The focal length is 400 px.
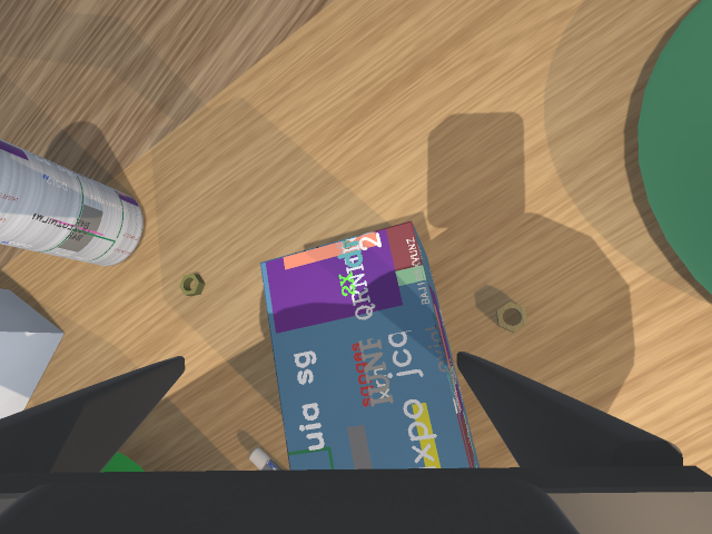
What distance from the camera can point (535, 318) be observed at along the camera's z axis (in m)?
0.20

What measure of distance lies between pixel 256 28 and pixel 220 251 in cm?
16.2

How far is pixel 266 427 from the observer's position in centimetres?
22.7

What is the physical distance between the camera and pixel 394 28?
252 millimetres

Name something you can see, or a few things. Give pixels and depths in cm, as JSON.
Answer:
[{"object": "box", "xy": [365, 357], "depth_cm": 15.1}, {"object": "nut", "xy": [518, 310], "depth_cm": 19.8}]

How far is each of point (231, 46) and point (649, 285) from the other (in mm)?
294

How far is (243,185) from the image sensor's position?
26.0 centimetres

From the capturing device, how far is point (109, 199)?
0.25 m

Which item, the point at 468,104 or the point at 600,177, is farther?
the point at 468,104

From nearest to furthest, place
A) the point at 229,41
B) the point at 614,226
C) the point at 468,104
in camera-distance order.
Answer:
the point at 614,226 < the point at 468,104 < the point at 229,41

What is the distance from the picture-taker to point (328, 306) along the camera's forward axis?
0.518ft

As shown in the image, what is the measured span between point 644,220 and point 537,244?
4.7 centimetres

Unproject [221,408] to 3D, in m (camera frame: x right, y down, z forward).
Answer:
(-0.081, 0.084, 0.235)

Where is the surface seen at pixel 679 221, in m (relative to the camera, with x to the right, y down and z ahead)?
(0.136, -0.019, 0.177)

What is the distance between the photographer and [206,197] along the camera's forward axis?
266mm

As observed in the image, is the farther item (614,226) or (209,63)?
(209,63)

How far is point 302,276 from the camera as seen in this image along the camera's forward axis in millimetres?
163

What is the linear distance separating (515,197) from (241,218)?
0.532 ft
